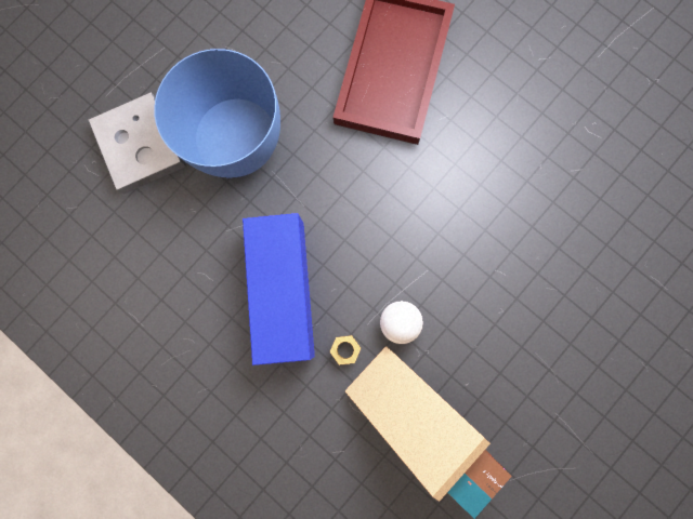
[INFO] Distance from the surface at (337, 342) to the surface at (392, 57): 29.5 centimeters
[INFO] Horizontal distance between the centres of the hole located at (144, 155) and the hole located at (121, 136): 3.2 centimeters
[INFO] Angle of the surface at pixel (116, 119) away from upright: 90 degrees
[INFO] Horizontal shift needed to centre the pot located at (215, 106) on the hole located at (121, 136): 11.2 centimeters
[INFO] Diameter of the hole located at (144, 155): 1.9 centimeters
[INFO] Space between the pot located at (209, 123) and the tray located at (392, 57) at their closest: 5.3 centimeters
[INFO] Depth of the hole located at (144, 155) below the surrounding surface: 0.5 centimeters
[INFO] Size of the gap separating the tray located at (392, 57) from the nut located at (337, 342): 20.4 centimeters
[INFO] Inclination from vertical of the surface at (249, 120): 90 degrees
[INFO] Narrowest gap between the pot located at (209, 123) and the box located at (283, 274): 4.4 centimeters
